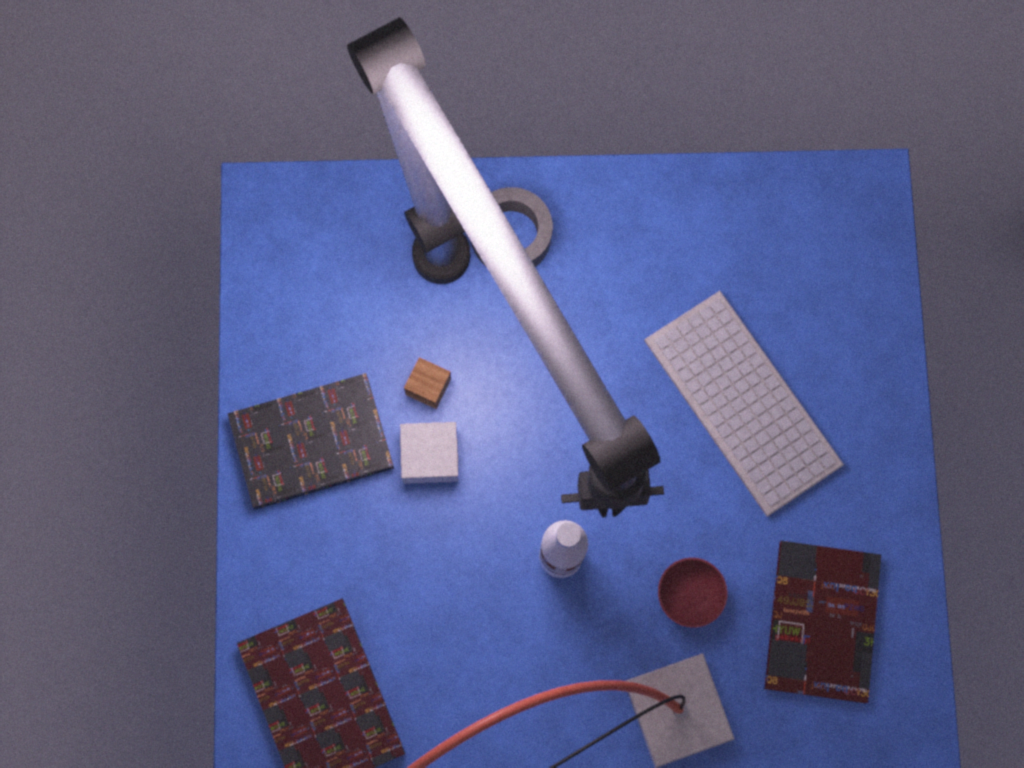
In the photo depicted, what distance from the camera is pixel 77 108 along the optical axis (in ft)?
10.436

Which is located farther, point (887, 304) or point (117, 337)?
point (117, 337)

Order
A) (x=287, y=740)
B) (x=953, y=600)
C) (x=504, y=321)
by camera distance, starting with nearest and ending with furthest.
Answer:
(x=287, y=740) → (x=504, y=321) → (x=953, y=600)

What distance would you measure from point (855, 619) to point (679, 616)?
0.786ft

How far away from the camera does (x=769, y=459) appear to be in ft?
7.474

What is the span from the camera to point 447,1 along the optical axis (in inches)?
127.55

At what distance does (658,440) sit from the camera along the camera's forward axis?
229.6cm

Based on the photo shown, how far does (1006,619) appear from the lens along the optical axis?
9.798ft

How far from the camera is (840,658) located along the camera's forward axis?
7.282 feet

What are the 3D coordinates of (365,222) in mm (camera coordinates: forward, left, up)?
(2361, 211, 233)

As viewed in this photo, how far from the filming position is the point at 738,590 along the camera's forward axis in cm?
225.2

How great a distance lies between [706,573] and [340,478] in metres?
0.519

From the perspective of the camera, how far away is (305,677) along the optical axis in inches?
86.63

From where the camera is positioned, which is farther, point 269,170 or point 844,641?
point 269,170

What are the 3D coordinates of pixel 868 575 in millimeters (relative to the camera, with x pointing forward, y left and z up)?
(2245, -488, -262)

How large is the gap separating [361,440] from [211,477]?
0.840m

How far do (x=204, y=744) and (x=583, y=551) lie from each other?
3.663 ft
